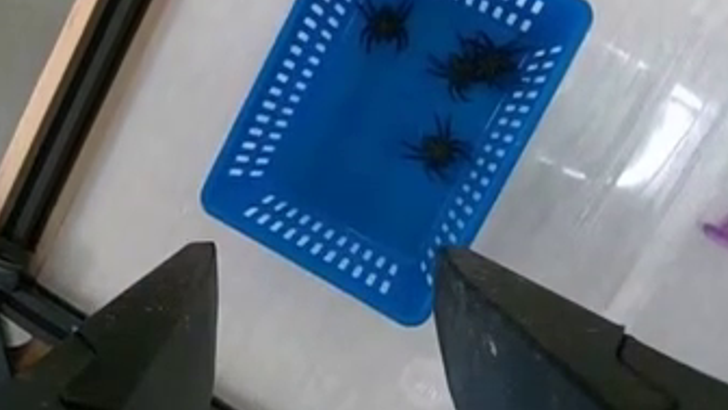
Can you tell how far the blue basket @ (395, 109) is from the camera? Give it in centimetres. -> 35.2
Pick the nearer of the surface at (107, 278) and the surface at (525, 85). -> surface at (525, 85)
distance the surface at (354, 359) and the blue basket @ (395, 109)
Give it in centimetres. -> 12.9
